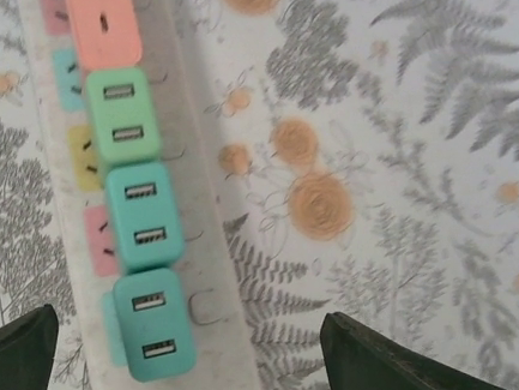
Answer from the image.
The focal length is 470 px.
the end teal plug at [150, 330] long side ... 4.0 cm
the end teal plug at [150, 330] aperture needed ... 2.5 cm
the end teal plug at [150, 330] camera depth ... 17.6 cm
